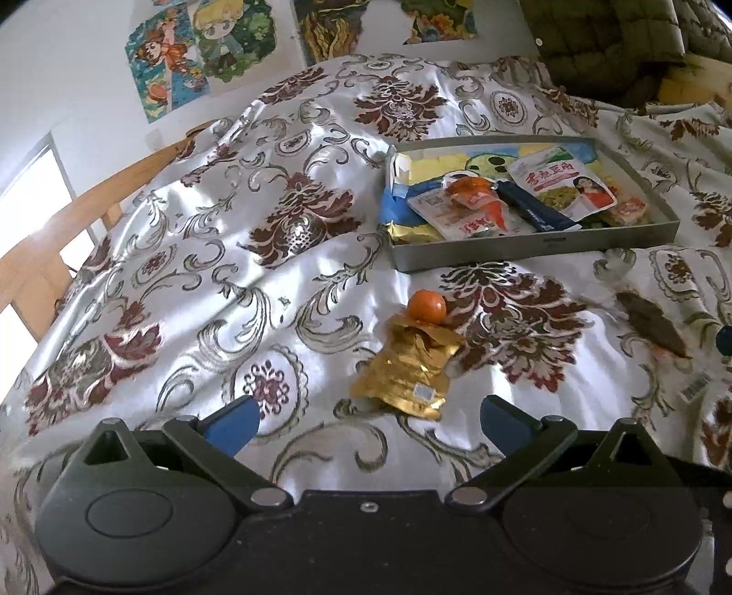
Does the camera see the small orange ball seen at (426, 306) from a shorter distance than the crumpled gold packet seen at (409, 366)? nope
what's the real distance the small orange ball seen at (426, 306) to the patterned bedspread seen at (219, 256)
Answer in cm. ~25.2 cm
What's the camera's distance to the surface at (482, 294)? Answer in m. ~0.300 m
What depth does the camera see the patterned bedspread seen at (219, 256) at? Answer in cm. ~37.5 cm
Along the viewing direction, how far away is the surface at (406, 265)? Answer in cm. ~34.6 cm
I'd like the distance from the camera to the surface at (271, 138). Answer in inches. ~20.9 in
